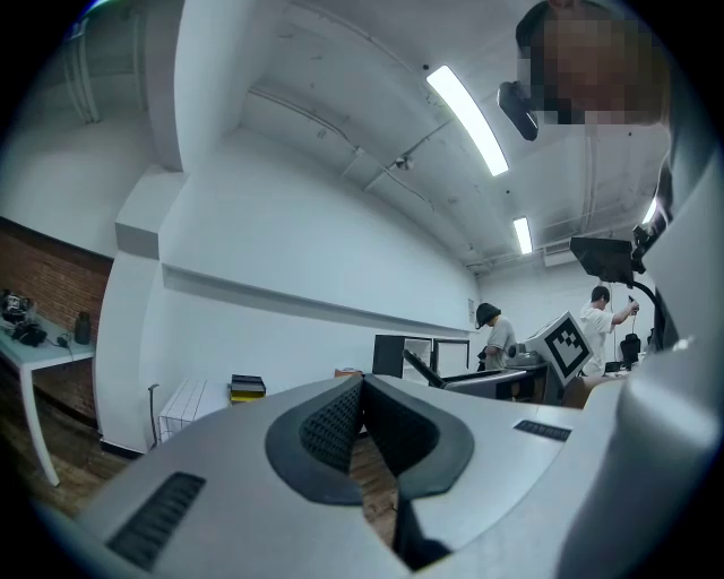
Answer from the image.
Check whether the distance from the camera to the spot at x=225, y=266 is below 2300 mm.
yes
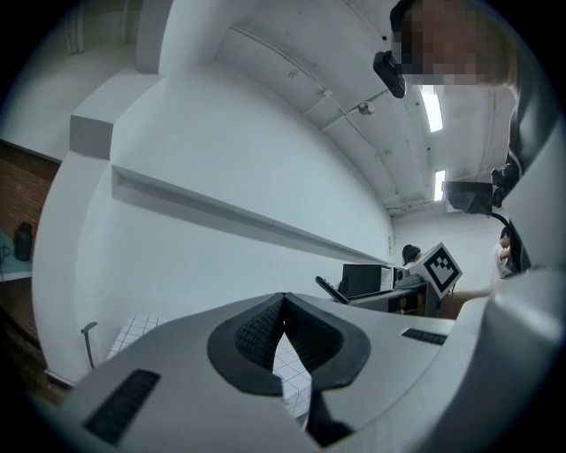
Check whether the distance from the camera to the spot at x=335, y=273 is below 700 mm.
no
